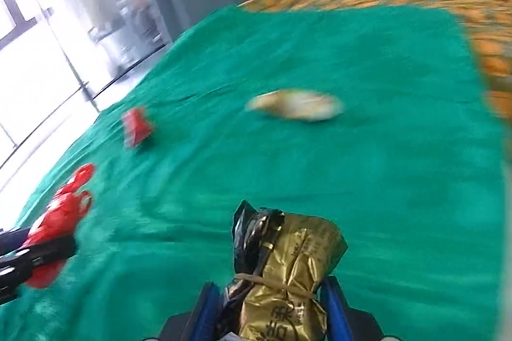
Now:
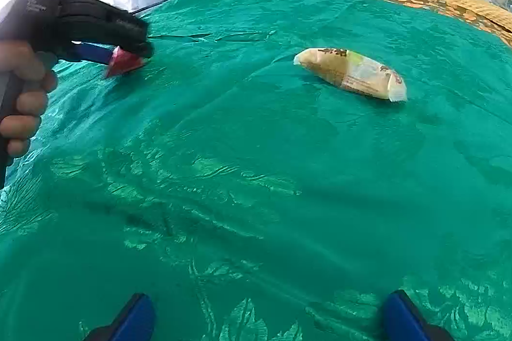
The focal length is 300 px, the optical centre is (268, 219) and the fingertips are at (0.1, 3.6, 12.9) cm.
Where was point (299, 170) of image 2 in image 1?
[264, 188]
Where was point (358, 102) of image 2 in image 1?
[302, 126]
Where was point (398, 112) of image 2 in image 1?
[333, 125]
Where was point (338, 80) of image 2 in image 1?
[287, 113]
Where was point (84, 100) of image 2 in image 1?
[116, 168]
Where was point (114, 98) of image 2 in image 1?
[137, 163]
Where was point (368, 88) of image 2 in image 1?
[303, 116]
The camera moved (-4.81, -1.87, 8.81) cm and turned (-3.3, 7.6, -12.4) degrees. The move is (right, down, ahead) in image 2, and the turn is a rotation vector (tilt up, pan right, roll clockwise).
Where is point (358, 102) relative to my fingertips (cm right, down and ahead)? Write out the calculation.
Same point in image 1: (302, 126)
Lens distortion: large, but it has little effect on this depth
Corrected for the turn = (302, 126) rotated by (3.3, -7.6, 12.4) degrees = (284, 113)
Shift in x = 284 − 358 = -74 px
Pixels from centre = 284 − 268 = 16 px
Depth = (focal length × move right − pixels from centre × move ahead) ÷ shift = (300 × (-4.81) − 16 × 8.81) ÷ (-74) = (-1443 − 140.96) ÷ (-74) = -1583.96 ÷ (-74) = 21.4 cm
Right of the camera ≈ 7.0 cm
Down from the camera ≈ -9.1 cm
Offset = (right, down, depth) − fingertips = (7.0, -9.1, 21.4) − (0.1, 3.6, 12.9) = (6.9, -12.7, 8.5) cm
Between the fingers? no
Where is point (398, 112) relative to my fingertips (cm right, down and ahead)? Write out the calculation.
Same point in image 1: (333, 125)
Lens distortion: too large to triangulate
Depth by eye ≈ 20.2 cm
Right of the camera ≈ 9.9 cm
Down from the camera ≈ -8.1 cm
Offset = (right, down, depth) − fingertips = (9.9, -8.1, 20.2) − (0.1, 3.6, 12.9) = (9.8, -11.7, 7.3) cm
Between the fingers? no
